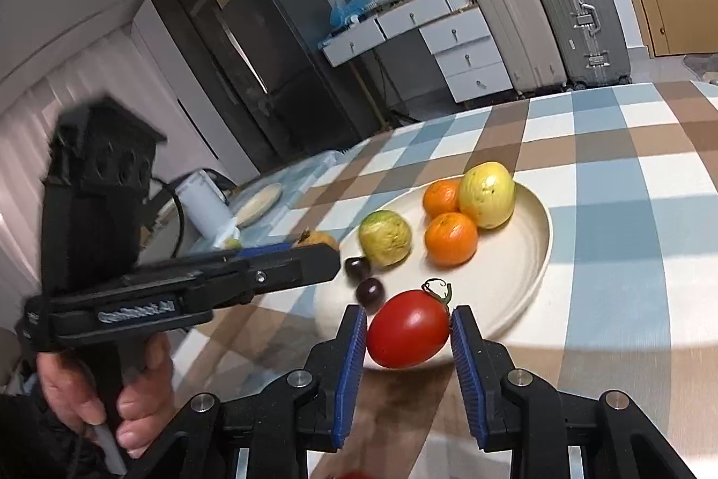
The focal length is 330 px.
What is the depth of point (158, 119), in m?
2.502
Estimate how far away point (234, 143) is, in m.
2.757
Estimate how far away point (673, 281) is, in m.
0.153
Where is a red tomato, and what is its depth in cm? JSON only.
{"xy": [407, 336], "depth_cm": 11.6}
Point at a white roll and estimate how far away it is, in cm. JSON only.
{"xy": [207, 209], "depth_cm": 100.9}
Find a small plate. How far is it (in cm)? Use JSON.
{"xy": [257, 203], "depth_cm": 96.2}
